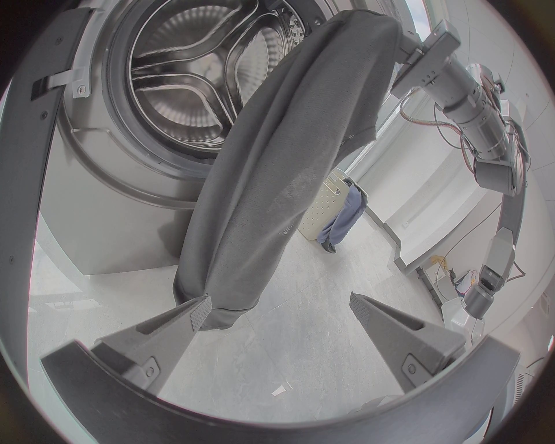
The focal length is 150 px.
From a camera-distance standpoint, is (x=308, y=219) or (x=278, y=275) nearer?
(x=278, y=275)

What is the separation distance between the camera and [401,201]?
5.742ft

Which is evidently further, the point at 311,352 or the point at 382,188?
the point at 382,188

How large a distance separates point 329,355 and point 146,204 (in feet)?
2.17

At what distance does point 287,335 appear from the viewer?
0.39 meters

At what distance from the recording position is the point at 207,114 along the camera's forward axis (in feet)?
1.21

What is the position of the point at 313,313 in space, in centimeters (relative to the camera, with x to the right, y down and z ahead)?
(13.4, 34.3, 49.7)

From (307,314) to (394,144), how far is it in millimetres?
2340

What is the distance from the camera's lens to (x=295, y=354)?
358 millimetres

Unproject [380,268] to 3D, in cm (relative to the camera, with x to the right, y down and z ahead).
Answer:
(87.3, 40.4, 108.4)

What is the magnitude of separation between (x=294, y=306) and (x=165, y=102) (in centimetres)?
74.4

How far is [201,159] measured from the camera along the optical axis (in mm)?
237

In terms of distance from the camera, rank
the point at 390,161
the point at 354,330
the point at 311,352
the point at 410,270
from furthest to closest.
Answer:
1. the point at 390,161
2. the point at 410,270
3. the point at 354,330
4. the point at 311,352

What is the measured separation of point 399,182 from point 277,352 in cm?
237.8

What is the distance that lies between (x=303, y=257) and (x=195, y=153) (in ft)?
1.97

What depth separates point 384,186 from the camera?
6.104ft

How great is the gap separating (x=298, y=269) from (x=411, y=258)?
5.307ft

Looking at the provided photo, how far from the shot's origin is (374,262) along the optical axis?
1.09 meters

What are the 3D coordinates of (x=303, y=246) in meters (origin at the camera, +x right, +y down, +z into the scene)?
(0.132, 0.125, 0.745)

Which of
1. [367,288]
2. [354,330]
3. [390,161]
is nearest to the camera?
[354,330]

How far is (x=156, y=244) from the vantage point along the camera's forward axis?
0.868 feet

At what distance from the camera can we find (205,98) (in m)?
0.32

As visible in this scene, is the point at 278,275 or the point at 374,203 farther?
the point at 374,203
